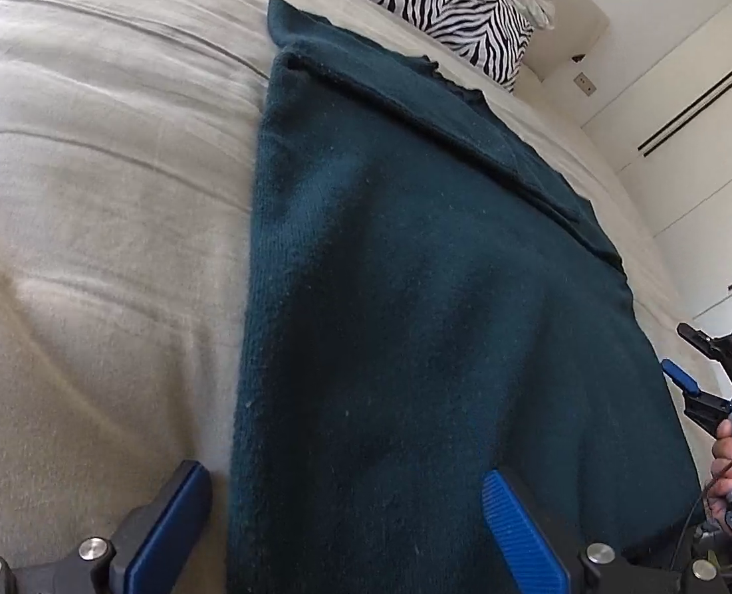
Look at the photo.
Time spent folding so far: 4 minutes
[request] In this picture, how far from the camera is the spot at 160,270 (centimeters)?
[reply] about 11.9 centimetres
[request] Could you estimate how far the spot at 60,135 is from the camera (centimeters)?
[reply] about 11.9 centimetres
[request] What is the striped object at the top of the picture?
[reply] A zebra-print pillow
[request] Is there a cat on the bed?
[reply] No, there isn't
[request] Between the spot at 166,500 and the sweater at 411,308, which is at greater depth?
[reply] the sweater at 411,308
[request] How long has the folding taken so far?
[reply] The folding has taken 4 minutes so far.
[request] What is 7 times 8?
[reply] 56
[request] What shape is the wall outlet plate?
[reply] Roughly square
